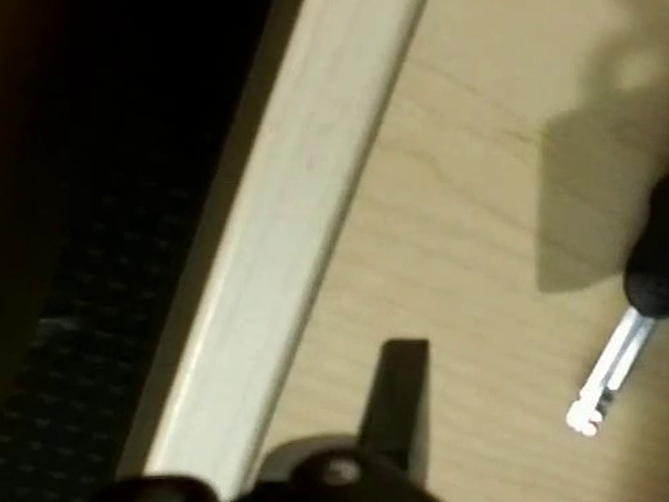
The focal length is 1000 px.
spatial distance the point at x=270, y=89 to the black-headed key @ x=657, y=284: 3 inches
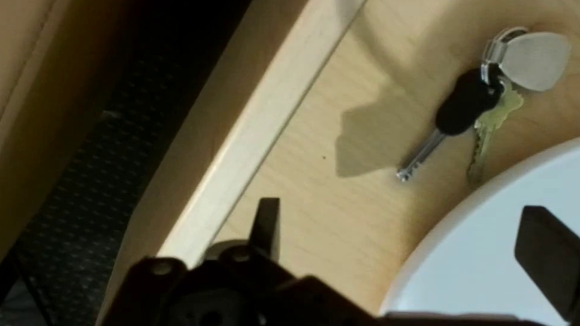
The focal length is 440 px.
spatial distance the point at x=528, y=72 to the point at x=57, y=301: 46 inches
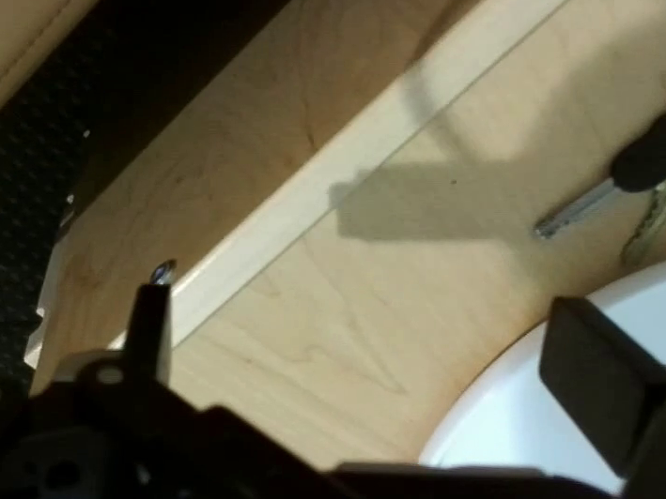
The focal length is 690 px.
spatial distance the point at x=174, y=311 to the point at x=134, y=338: 5 inches
